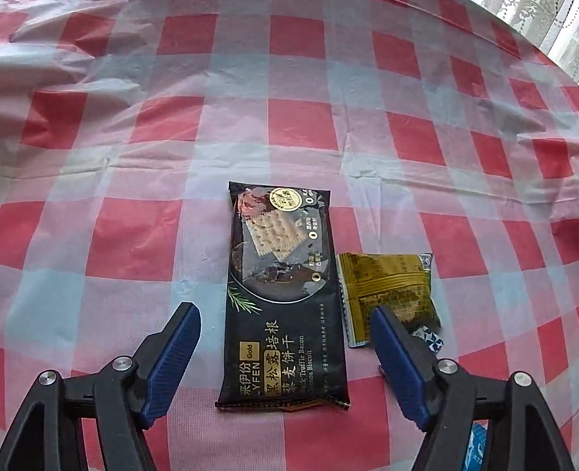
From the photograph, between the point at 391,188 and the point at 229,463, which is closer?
the point at 229,463

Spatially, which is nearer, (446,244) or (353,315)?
(353,315)

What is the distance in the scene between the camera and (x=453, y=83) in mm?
266

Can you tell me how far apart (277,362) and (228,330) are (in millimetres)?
28

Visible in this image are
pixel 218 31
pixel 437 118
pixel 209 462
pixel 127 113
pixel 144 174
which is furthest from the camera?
pixel 437 118

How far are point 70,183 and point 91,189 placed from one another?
0.078ft

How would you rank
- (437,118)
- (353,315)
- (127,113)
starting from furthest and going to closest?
1. (437,118)
2. (127,113)
3. (353,315)

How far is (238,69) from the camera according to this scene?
0.229 m

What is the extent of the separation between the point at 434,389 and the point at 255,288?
0.094 meters

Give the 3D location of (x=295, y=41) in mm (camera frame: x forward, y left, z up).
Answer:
(238, -7, 193)

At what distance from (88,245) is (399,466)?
222mm

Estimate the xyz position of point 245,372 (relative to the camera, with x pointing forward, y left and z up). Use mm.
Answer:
(116, 19, -61)

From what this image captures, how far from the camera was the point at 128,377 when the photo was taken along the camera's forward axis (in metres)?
0.065

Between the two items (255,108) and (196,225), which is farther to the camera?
(255,108)

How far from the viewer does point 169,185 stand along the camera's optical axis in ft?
0.575

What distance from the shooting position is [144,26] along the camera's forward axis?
20.7 centimetres

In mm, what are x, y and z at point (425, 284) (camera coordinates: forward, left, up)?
(145, -76, -27)

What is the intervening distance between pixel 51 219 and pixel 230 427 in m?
0.172

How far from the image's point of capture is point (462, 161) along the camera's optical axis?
243 millimetres

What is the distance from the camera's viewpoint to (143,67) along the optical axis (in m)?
0.212

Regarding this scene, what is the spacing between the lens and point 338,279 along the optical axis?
156 millimetres

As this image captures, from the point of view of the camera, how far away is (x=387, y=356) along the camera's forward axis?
0.305ft

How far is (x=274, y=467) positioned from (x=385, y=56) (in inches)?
14.09
